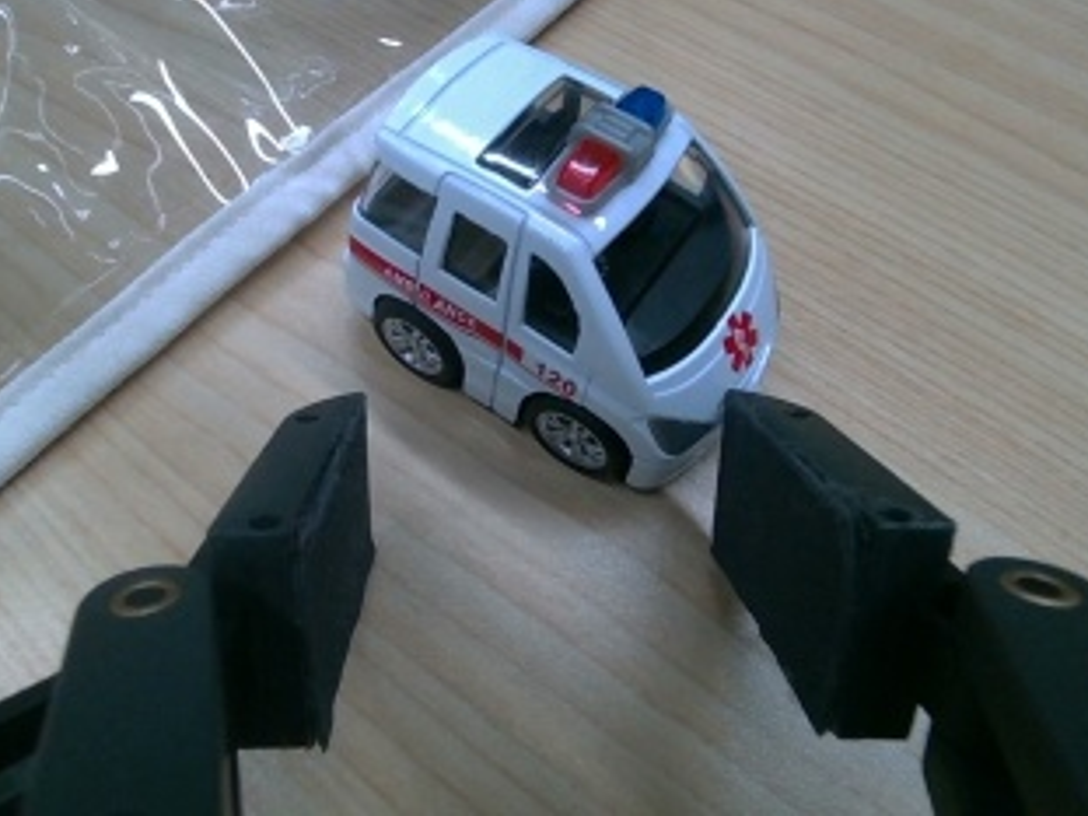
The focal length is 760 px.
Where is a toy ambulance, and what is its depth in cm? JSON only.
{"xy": [564, 264], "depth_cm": 8.0}
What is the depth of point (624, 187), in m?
0.08
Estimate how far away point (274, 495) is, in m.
0.07
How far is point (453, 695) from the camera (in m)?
0.10
